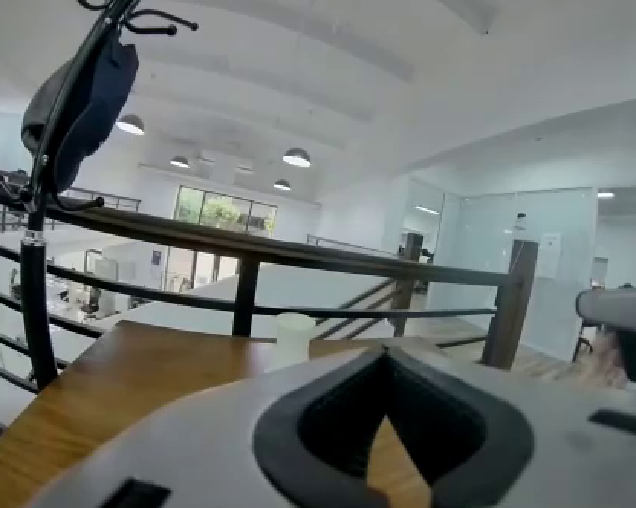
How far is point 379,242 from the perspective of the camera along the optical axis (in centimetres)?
350.6

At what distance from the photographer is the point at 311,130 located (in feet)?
15.823

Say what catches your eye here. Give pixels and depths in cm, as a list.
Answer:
- pot (292, 334): 33.0 cm

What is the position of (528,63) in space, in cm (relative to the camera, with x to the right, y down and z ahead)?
(164.7, -160.3, 101.4)

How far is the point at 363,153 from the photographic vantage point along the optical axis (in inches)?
163.41

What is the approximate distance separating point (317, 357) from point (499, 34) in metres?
3.106

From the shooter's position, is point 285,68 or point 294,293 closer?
point 294,293

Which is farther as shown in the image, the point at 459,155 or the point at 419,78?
the point at 419,78

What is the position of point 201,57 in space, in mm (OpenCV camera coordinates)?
(-2190, -3202, 3097)

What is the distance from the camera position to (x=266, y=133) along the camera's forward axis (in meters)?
5.201

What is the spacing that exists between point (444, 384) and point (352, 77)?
415.7 cm

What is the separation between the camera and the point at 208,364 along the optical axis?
0.509 m

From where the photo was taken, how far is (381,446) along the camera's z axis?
1.064ft

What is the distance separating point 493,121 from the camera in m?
1.420

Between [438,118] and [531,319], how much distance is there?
307.7cm

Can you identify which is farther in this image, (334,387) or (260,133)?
(260,133)

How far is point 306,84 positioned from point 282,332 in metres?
4.370

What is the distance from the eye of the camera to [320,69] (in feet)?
10.013
